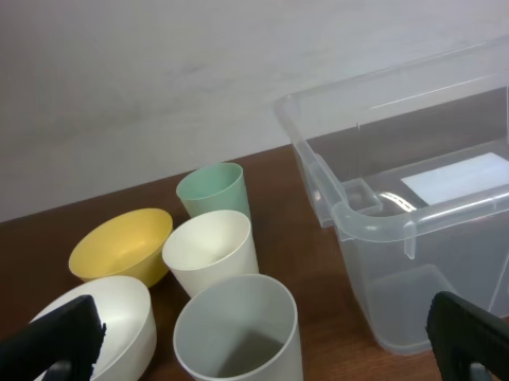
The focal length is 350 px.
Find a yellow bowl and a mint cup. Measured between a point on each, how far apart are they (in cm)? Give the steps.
Yellow bowl: pixel (117, 250), depth ≈ 42.9 cm
Mint cup: pixel (218, 181), depth ≈ 40.0 cm
Gap across the image ≈ 15.7 cm
Depth gap = 42.9 - 40.0 = 2.9 cm
Distance = sqrt(gap across the image^2 + depth gap^2) = sqrt(15.7^2 + 2.9^2) = 16.0 cm
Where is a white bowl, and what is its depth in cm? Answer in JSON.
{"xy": [120, 292], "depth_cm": 32.6}
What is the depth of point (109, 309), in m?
0.327
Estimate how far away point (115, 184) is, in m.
0.622
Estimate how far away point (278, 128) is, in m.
0.608
